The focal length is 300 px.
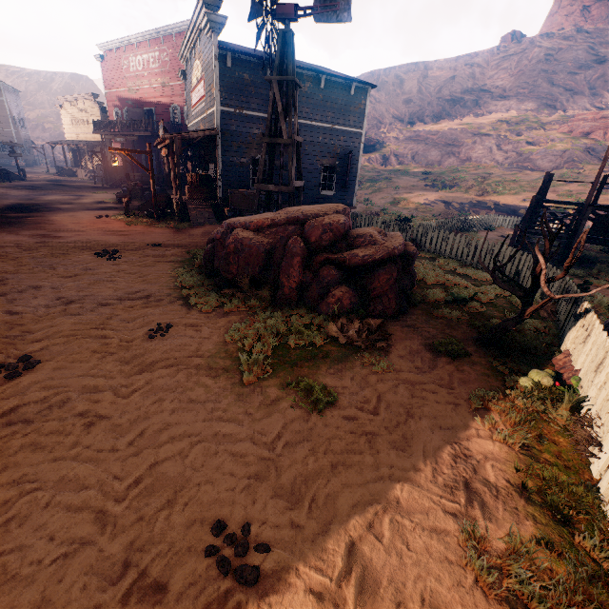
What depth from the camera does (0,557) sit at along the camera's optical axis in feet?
7.30

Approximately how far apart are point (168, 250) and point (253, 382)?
301 inches

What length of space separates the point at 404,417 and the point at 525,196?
33.7 meters

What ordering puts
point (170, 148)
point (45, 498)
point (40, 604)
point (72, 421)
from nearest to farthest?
point (40, 604), point (45, 498), point (72, 421), point (170, 148)

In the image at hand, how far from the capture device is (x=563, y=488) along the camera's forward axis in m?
3.01

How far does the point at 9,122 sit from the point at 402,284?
65167 millimetres

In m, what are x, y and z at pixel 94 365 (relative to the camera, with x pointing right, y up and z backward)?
(-2.98, -0.87, -4.32)

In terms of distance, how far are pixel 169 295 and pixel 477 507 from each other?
6.43 m

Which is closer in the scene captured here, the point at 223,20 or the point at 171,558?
the point at 171,558

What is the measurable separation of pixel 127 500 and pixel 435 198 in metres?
35.0

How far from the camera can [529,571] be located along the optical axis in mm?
2252

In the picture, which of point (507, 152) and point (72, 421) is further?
point (507, 152)

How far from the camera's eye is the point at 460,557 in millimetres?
2447

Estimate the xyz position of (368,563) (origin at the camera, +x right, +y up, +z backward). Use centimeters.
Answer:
(50, -202, -237)

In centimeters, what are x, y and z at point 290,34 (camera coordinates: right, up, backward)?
(-41, 804, -908)

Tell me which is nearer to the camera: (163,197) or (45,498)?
(45,498)

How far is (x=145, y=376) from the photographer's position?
4.18m

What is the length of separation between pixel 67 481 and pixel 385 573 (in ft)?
9.38

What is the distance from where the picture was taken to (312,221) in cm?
648

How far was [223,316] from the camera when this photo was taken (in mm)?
6082

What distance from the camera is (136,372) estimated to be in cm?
428

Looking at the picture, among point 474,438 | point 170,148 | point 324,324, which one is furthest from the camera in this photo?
point 170,148

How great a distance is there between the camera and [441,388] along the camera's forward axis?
441 centimetres
